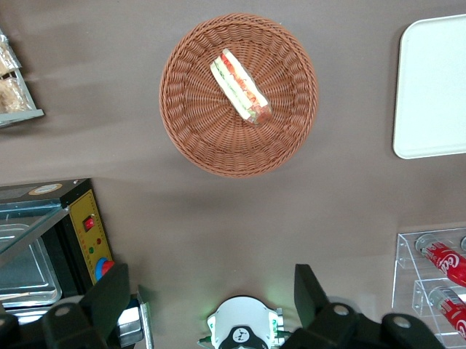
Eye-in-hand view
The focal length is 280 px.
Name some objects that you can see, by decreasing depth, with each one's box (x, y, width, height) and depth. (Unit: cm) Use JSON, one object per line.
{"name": "clear plastic tray", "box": [392, 228, 74, 120], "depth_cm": 71.0}
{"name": "white rectangular tray", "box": [393, 15, 73, 144], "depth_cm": 57.8}
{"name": "brown wicker basket", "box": [159, 14, 159, 163], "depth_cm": 57.7}
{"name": "clear plastic tray", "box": [0, 224, 62, 84], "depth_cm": 55.8}
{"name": "gray rack", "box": [0, 69, 44, 59], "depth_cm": 52.4}
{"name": "wrapped sandwich", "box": [210, 49, 62, 77], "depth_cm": 47.2}

